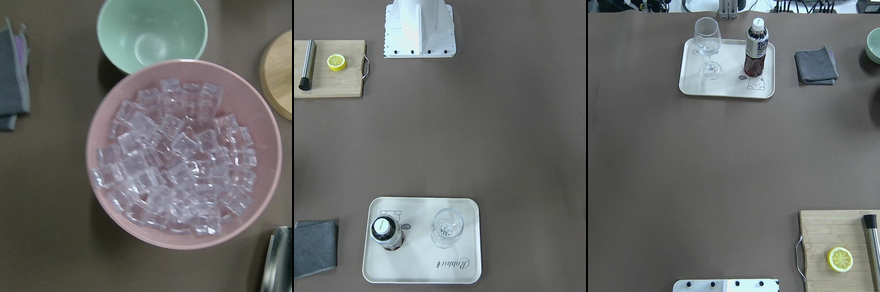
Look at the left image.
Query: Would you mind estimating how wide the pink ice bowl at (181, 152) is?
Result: around 20.8 centimeters
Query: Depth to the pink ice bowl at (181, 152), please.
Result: around 35.8 centimeters
